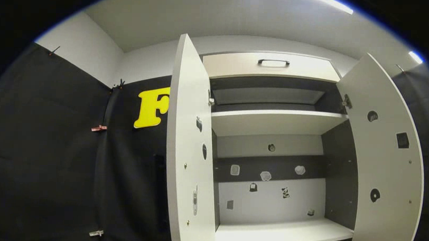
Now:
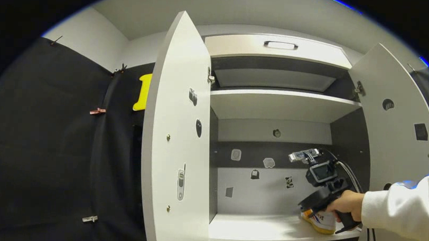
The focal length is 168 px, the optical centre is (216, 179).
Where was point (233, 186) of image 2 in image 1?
[234, 199]
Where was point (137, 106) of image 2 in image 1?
[138, 123]
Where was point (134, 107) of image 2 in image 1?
[135, 124]
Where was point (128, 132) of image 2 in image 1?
[131, 150]
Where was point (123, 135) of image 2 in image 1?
[125, 152]
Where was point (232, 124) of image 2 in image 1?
[230, 141]
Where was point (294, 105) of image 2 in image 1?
[286, 122]
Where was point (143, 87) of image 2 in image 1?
[143, 105]
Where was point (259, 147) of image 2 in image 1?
[256, 162]
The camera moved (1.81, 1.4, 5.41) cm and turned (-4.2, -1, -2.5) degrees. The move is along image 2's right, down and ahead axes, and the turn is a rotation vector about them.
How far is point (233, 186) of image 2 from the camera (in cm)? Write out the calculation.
Same point in image 1: (234, 199)
Lens distortion: small
With the camera's turn undone = (234, 199) rotated by (4.2, 1, 2.5) degrees = (236, 187)
Parallax in x = 236 - 233 = 3 px, too small to triangulate
Depth: about 68.9 cm
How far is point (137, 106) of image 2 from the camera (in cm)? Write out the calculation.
Same point in image 1: (138, 123)
Lens distortion: too large to triangulate
Depth: about 85.9 cm
